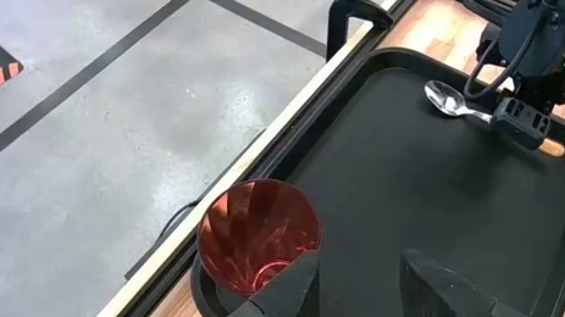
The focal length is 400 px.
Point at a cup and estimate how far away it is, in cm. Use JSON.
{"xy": [260, 235], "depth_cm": 34.9}
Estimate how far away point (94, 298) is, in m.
1.268
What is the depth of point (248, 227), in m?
0.332
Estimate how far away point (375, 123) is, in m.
0.531
